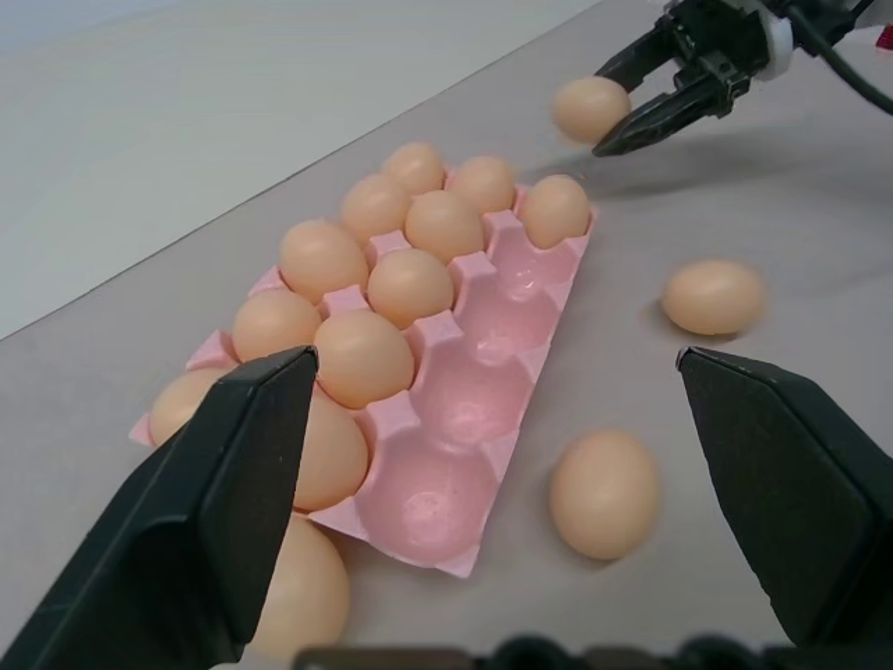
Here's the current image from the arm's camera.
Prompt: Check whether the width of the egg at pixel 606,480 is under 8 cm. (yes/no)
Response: Yes

